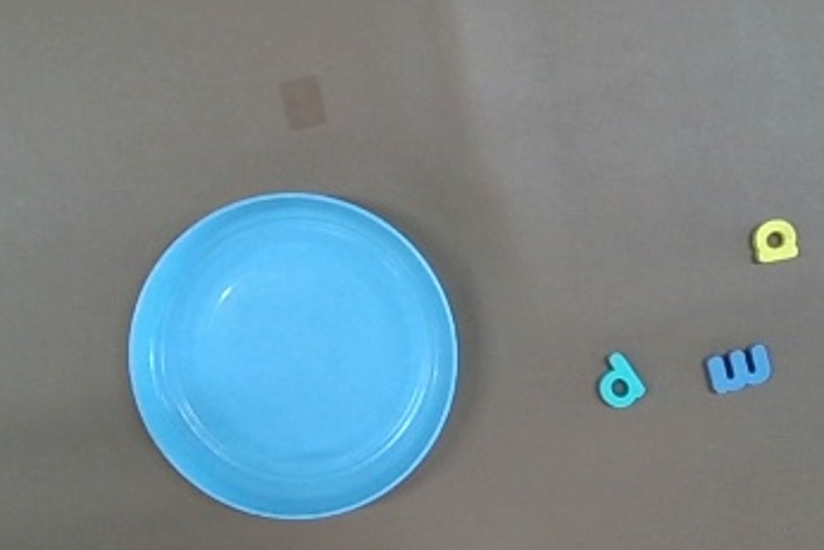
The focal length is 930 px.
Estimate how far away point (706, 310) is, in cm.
57.1
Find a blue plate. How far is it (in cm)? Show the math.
Position in the image: (296, 351)
Endpoints: (127, 355), (458, 355)
Size in the image = 458 - 127 = 331 px
True size ≈ 19.9 cm
Depth = focal length · true size / size in the image = 930 · 19.9 / 331 = 55.9 cm
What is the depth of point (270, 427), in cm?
57.7
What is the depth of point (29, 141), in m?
0.566
